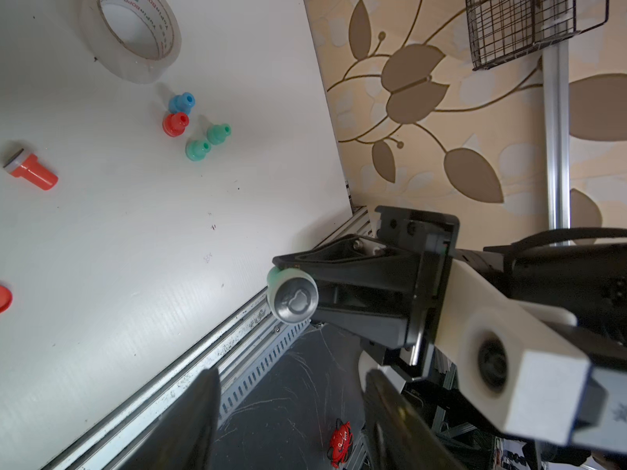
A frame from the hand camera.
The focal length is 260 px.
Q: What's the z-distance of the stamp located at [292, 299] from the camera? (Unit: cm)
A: Around 13.3 centimetres.
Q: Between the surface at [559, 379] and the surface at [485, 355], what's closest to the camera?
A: The surface at [559, 379].
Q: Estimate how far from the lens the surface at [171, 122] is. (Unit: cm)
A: Around 33.4 centimetres.
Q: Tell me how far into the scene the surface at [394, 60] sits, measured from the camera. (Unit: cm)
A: Around 61.7 centimetres.
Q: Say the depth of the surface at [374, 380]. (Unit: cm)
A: Around 8.9 centimetres.
